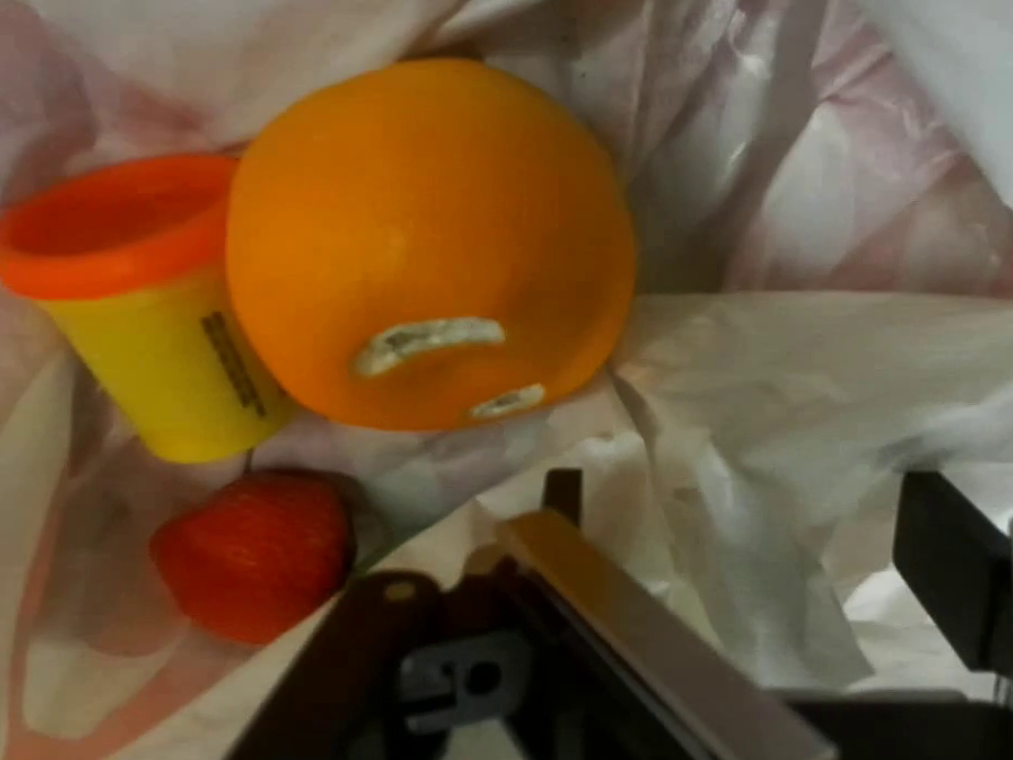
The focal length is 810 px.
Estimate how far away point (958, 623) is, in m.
0.142
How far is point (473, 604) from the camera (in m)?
0.117
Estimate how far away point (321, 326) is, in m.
0.135
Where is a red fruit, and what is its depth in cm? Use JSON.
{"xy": [256, 559], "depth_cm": 20.3}
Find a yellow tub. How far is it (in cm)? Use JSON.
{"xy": [171, 362], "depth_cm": 16.7}
